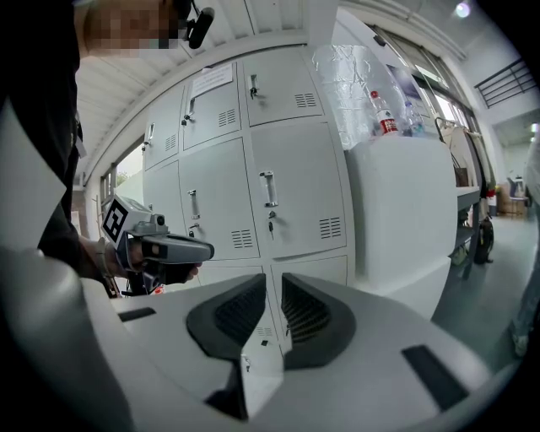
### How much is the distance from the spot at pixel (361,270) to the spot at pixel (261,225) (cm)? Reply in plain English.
approx 42.4 centimeters

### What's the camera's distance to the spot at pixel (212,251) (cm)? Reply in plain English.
About 17.8 centimeters from the camera.

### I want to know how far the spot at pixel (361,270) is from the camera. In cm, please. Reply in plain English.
40.9 centimeters.

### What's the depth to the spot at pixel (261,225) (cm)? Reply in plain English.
Somewhere near 41.0 centimeters.

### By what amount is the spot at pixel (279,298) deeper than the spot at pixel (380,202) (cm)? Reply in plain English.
Around 12.3 centimeters, I think.

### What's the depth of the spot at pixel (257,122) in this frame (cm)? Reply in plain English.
Looks like 38.4 centimeters.

